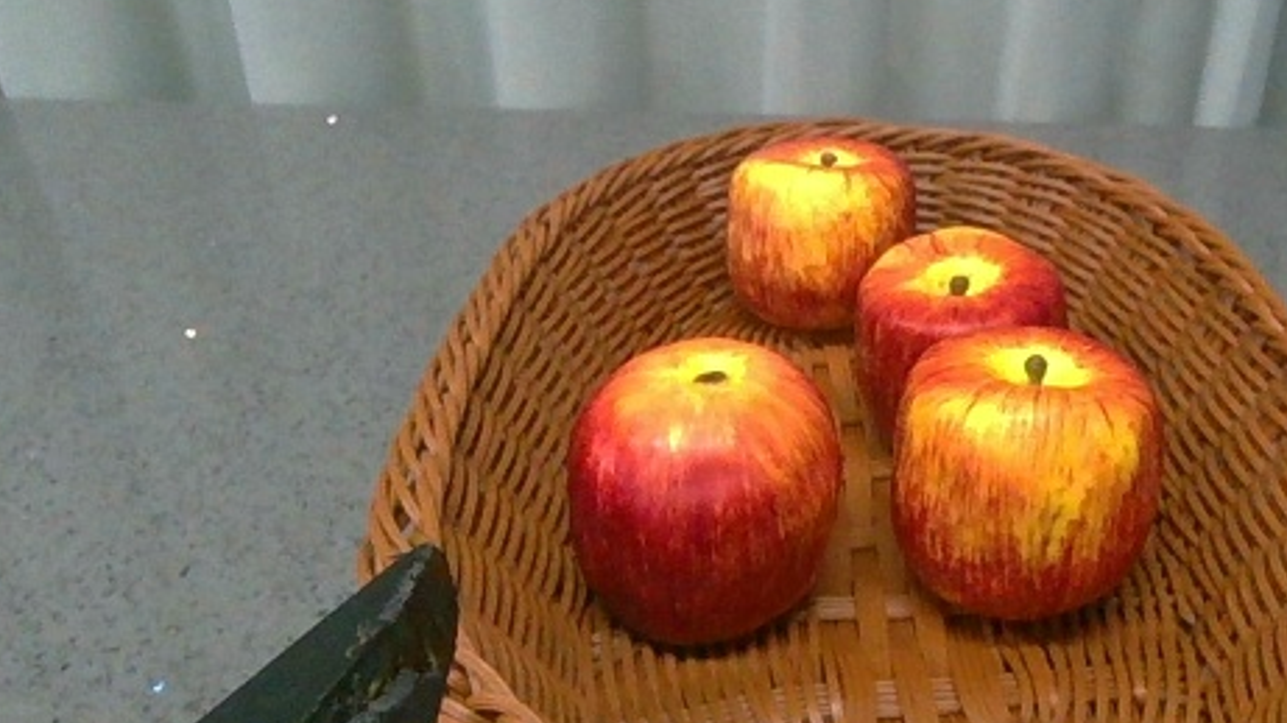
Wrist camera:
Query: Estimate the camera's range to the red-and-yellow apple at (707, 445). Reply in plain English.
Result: The range from the camera to the red-and-yellow apple at (707, 445) is 0.256 meters.
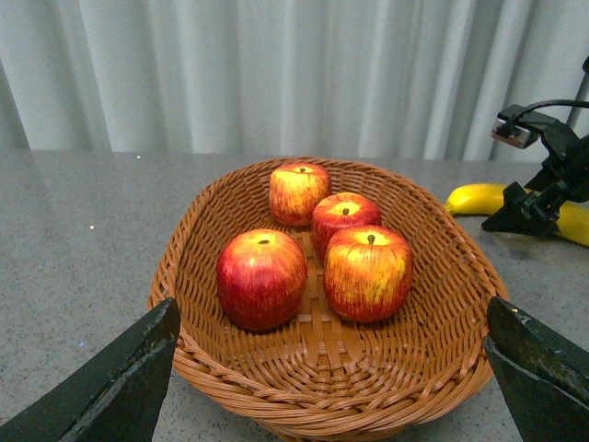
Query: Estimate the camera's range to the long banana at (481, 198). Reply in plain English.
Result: The range from the camera to the long banana at (481, 198) is 0.477 meters.
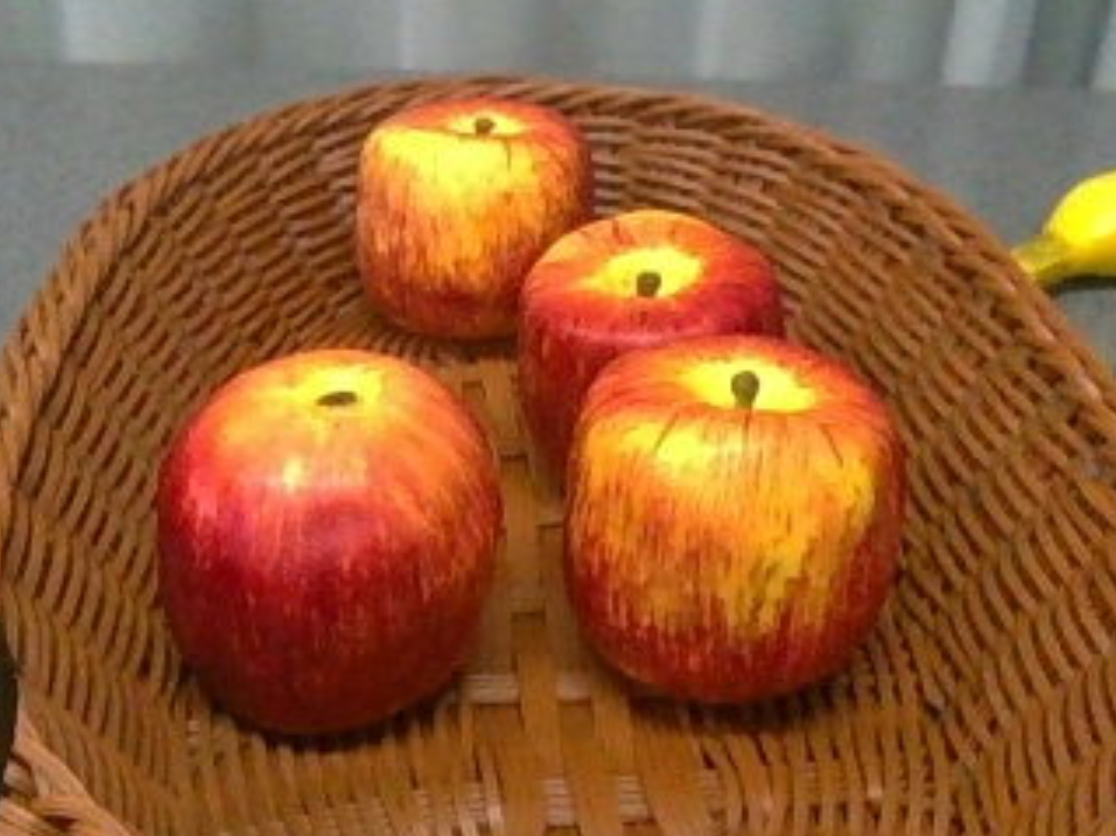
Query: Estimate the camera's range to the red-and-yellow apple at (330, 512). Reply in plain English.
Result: The range from the camera to the red-and-yellow apple at (330, 512) is 0.254 meters.
